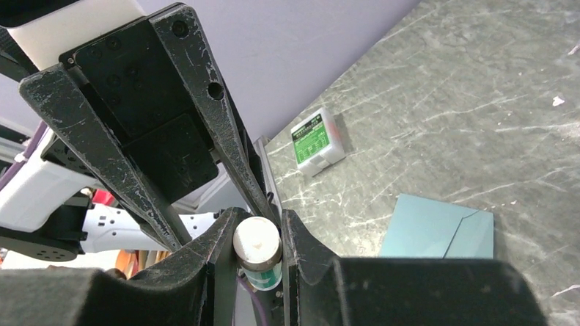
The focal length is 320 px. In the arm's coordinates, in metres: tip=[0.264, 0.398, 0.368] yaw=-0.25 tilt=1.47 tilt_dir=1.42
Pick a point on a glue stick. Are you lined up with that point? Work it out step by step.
Glue stick: pixel (257, 242)
Spot straight below the gripper: (480, 310)
Offset right in the image ≈ 0.015 m, after correcting for the viewing angle (in raw pixels, the point is left of the landing spot)
Offset up in the image ≈ -0.022 m, after correcting for the viewing angle (in raw pixels, the point is above the landing spot)
Image right, in the arm's axes = (cos(yaw), sin(yaw)) = (cos(-0.25), sin(-0.25)) = (0.969, -0.247)
Image up, in the arm's axes = (-sin(yaw), cos(yaw)) = (0.247, 0.969)
Move = offset right × image right + offset up × image up = 0.015 × (0.969, -0.247) + (-0.022) × (0.247, 0.969) = (0.009, -0.025) m
Goal = tip + move = (0.264, 0.398) + (0.009, -0.025) = (0.273, 0.373) m
Distance to move = √(0.009² + (-0.025)²) = 0.027 m
Lined up (within 0.02 m)? 0.027 ≥ 0.02, so no
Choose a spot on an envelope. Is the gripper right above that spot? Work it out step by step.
Envelope: pixel (438, 229)
Spot straight below the gripper: (480, 310)
Offset right in the image ≈ -0.019 m
Offset up in the image ≈ 0.103 m
Image right, in the arm's axes = (cos(yaw), sin(yaw)) = (cos(-0.25), sin(-0.25)) = (0.969, -0.247)
Image up, in the arm's axes = (-sin(yaw), cos(yaw)) = (0.247, 0.969)
Move = offset right × image right + offset up × image up = -0.019 × (0.969, -0.247) + 0.103 × (0.247, 0.969) = (0.007, 0.104) m
Goal = tip + move = (0.264, 0.398) + (0.007, 0.104) = (0.271, 0.502) m
Distance to move = √(0.007² + 0.104²) = 0.104 m
Lined up (within 0.02 m)? 0.104 ≥ 0.02, so no
